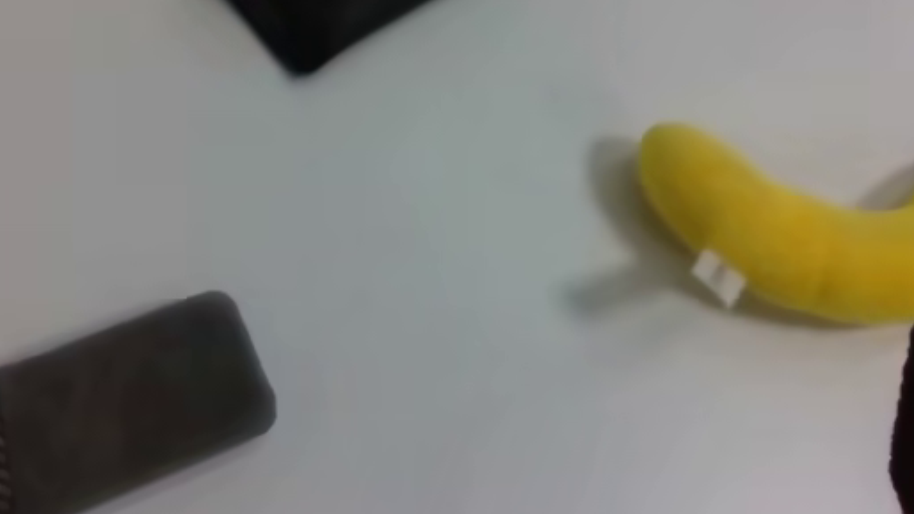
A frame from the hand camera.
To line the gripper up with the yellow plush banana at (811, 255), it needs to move 0.156 m to the right.
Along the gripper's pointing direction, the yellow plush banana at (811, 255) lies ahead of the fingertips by 0.282 m.
